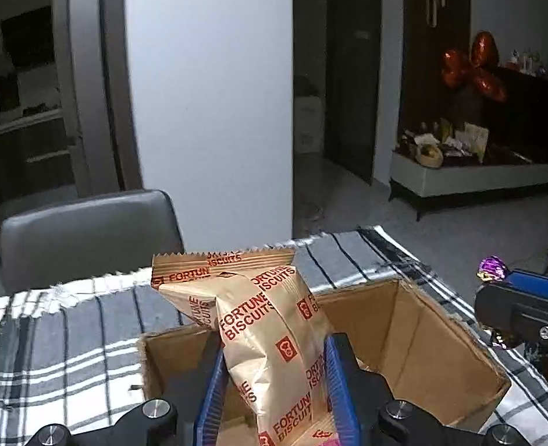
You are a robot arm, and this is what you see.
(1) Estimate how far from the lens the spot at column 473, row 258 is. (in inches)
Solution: It's roughly 74.6in from the lens.
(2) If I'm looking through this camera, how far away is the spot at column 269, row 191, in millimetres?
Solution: 1476mm from the camera.
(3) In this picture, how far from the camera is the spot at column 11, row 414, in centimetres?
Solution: Maybe 30.4cm.
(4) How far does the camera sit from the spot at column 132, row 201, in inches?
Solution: Approximately 24.4in.
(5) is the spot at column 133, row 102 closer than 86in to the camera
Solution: yep
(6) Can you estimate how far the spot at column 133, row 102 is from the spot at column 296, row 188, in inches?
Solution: Close to 71.3in.
